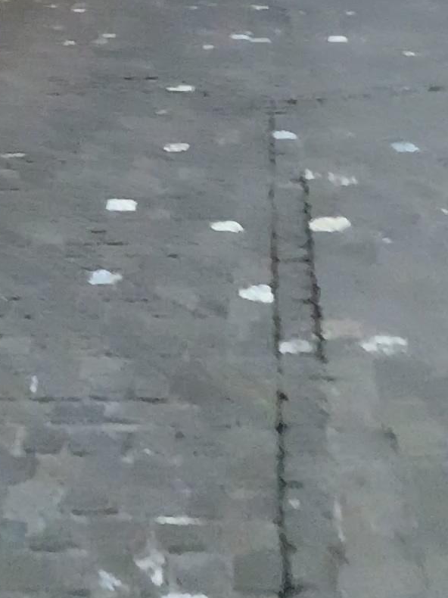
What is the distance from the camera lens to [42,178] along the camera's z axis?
402 centimetres

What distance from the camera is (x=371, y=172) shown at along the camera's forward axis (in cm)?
398

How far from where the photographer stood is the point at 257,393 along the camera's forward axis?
261 centimetres

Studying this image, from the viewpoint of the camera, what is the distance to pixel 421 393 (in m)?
2.57

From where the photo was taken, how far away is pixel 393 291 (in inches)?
121

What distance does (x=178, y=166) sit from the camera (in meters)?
4.11

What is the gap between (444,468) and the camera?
2.30 meters

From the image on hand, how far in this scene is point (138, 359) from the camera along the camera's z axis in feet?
9.09

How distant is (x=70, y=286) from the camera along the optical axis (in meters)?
3.17
